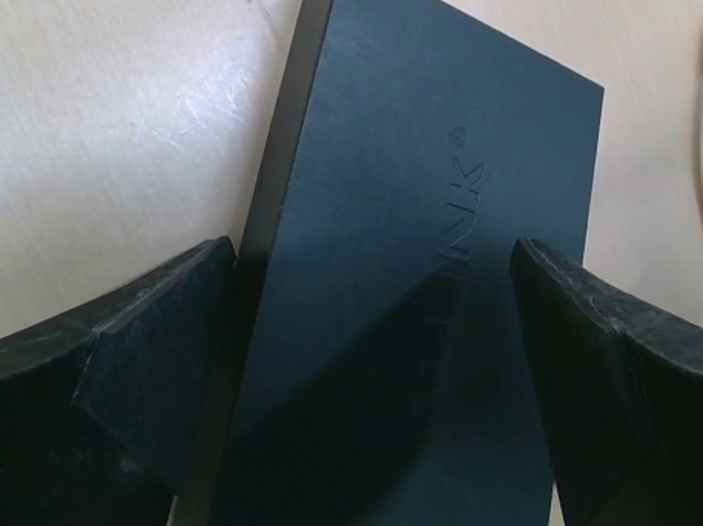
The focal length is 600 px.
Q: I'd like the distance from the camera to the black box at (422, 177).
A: 150 mm.
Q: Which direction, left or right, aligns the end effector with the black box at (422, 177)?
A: Right.
